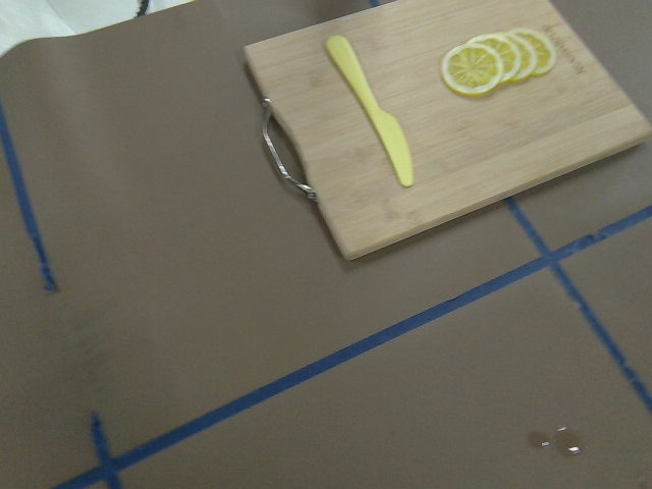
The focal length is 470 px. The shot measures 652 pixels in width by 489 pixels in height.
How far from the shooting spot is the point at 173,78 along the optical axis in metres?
0.473

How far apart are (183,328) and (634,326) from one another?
0.378m

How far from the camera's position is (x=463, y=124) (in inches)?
17.57

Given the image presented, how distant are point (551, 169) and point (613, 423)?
220mm

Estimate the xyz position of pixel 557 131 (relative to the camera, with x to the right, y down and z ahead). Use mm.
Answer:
(218, -109, 447)

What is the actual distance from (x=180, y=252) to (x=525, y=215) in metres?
0.310

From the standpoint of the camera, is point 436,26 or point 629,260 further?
point 436,26

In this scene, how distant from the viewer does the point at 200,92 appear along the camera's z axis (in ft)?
1.536

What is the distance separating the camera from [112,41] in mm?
487

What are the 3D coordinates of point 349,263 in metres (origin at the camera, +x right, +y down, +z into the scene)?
(0.020, 0.014, 0.411)

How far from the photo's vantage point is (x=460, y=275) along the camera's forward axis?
0.411 meters

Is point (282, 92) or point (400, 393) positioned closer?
point (400, 393)

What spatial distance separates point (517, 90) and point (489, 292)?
0.206 metres

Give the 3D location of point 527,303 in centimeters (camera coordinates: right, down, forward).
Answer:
(17.1, 4.8, 40.5)

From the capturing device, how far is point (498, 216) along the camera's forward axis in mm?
432

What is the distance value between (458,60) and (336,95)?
0.130 metres

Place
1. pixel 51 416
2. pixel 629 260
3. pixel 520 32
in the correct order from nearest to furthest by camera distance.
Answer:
pixel 51 416, pixel 629 260, pixel 520 32

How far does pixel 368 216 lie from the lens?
1.347 ft

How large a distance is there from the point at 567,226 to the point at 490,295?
103 mm

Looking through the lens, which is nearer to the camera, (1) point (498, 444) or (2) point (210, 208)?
(1) point (498, 444)

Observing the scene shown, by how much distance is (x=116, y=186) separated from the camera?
429mm

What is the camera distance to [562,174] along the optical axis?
0.444 metres

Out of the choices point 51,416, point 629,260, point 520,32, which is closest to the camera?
point 51,416
